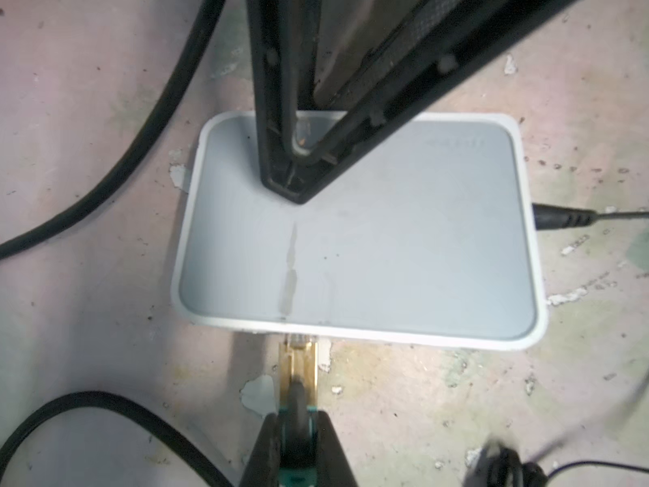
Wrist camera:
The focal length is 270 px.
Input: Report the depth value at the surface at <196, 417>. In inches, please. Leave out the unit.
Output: 4.8
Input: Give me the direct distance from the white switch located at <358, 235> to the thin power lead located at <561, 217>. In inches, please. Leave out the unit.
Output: 3.2
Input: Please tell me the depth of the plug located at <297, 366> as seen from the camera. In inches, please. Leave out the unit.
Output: 3.5
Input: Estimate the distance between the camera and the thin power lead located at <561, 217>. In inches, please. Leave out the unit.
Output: 4.6
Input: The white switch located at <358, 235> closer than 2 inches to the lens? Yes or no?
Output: no
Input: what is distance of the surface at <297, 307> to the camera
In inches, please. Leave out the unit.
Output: 3.6
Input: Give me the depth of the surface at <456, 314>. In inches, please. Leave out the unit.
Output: 3.7
